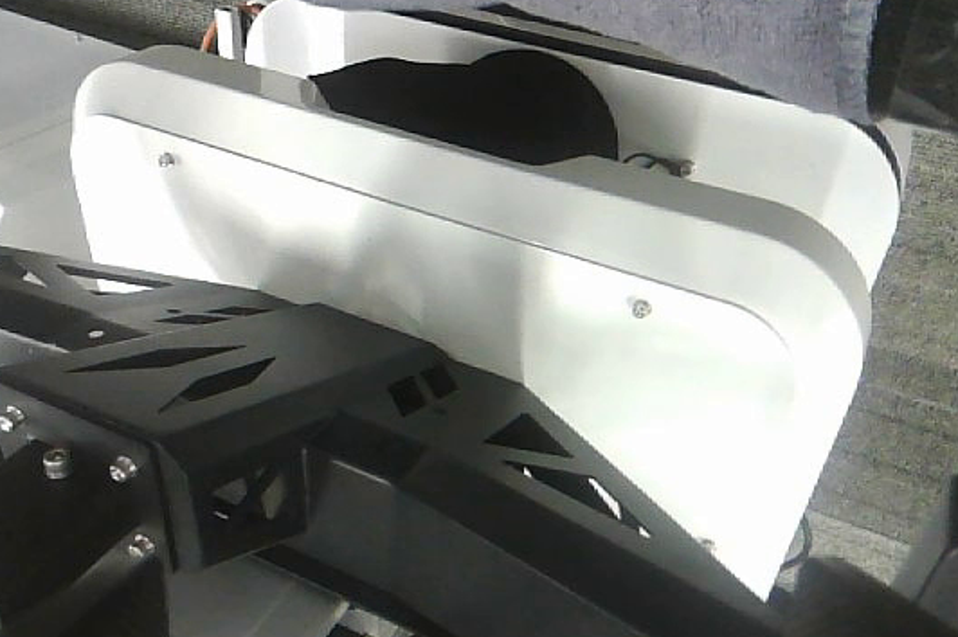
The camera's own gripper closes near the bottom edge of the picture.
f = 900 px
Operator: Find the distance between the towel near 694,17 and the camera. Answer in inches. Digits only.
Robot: 7.2
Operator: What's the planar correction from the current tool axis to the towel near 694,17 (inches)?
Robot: right 1.8, up 3.0
